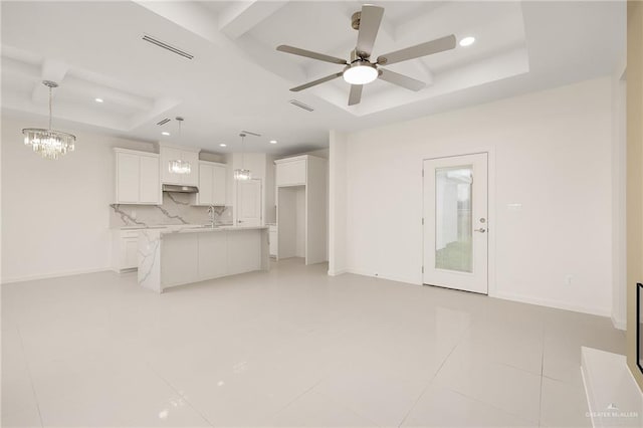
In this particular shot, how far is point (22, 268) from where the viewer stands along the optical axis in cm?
487

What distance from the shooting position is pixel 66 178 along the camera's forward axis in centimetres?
536

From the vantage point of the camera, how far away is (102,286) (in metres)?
4.52

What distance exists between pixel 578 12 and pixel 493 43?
3.08ft

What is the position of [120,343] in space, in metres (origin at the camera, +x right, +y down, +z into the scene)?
(-1.88, 1.20, 2.57)

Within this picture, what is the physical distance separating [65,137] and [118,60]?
151cm

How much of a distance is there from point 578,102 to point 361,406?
4.28 meters

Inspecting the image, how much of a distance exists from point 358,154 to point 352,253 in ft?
6.65

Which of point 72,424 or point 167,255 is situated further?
point 167,255

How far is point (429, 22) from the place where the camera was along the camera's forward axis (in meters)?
2.72

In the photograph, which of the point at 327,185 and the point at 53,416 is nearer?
the point at 53,416

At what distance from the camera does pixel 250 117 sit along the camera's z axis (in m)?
4.77

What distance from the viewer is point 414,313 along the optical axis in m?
3.36

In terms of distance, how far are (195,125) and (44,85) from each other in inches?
80.0

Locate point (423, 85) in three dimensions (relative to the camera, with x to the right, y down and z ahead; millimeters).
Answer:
(1031, -1295, 2783)

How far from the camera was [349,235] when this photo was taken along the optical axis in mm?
5699

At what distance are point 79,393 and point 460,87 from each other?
482cm

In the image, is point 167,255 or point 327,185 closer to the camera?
point 167,255

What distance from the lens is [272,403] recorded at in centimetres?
177

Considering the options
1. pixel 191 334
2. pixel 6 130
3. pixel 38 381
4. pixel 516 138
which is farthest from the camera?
pixel 6 130

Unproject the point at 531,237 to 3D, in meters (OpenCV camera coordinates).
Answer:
(2.85, 0.32, 3.73)

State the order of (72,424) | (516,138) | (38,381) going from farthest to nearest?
(516,138) > (38,381) > (72,424)

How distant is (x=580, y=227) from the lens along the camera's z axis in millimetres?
3418
